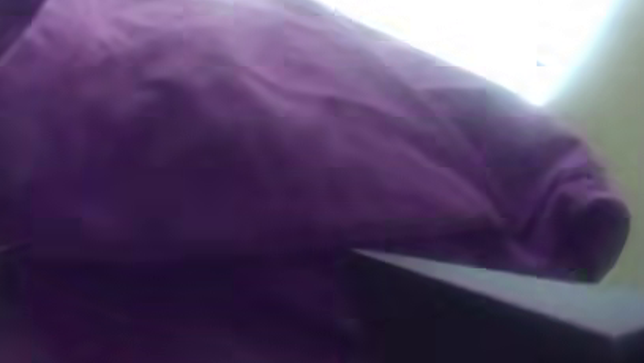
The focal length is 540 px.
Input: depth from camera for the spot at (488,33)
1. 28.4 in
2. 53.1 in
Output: 1
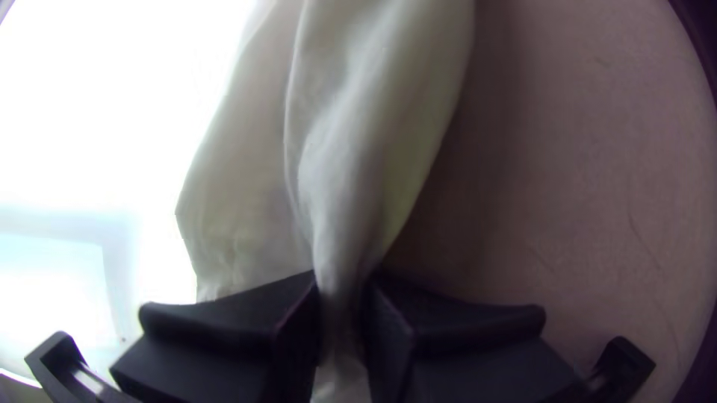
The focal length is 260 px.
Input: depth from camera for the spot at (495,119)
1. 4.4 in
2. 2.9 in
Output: 2
